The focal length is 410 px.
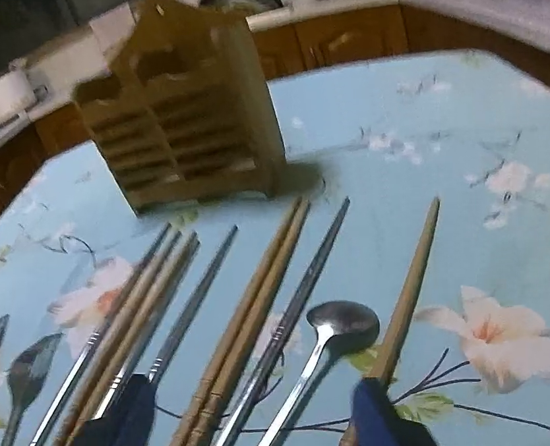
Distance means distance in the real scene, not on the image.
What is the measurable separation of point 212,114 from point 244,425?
0.218 metres

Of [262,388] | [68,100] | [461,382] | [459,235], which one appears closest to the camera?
[461,382]

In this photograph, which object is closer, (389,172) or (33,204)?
(389,172)

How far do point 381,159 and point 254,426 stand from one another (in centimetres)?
23.4

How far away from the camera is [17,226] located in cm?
46.9

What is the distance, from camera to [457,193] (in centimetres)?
25.9

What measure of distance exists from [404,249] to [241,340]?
0.352 ft

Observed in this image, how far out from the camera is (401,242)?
235 millimetres

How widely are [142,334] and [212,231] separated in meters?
0.100

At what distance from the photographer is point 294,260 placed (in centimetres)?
24.8

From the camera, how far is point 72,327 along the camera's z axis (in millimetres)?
256

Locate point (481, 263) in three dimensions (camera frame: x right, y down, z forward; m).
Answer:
(0.114, 0.019, 0.202)

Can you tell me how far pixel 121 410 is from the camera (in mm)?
84

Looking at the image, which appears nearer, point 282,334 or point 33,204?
point 282,334

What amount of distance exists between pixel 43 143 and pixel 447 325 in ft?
5.413

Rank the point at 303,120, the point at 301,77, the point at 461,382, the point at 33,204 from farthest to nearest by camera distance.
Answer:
the point at 301,77, the point at 33,204, the point at 303,120, the point at 461,382

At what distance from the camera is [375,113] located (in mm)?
407

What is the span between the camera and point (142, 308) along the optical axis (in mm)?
251

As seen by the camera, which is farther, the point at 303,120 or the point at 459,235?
the point at 303,120

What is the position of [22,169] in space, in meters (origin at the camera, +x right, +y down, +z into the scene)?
(-0.935, -0.230, 1.302)

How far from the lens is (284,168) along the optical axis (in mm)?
354

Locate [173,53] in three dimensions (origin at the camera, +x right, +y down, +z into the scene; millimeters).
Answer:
(-83, -146, 316)

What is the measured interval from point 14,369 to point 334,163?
30.0 cm
